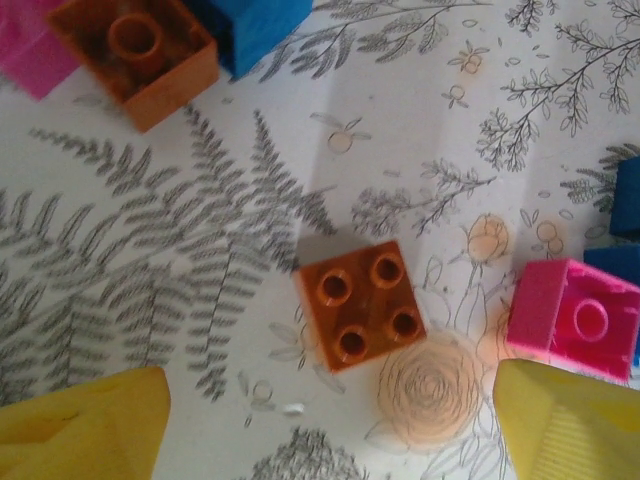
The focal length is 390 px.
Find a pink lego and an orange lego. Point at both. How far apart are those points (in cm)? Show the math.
Pink lego: at (575, 320), depth ~ 12.2 cm
Orange lego: at (360, 305), depth ~ 11.3 cm
Difference across the image ~ 7.0 cm
Depth difference = 12.2 - 11.3 = 0.9 cm
Total distance = sqrt(difference across the image**2 + depth difference**2) = sqrt(7.0**2 + 0.9**2) = 7.1 cm
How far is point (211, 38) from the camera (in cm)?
10.8
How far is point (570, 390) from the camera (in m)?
0.07
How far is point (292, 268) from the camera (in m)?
0.13
